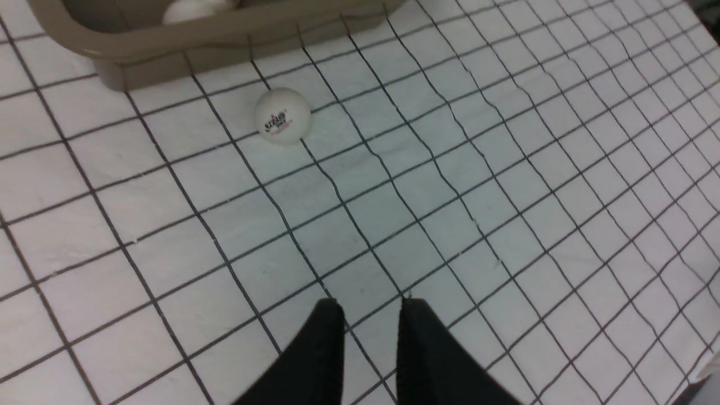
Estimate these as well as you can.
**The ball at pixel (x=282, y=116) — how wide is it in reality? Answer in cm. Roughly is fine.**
4cm

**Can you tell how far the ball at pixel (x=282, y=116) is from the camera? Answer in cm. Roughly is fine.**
35cm

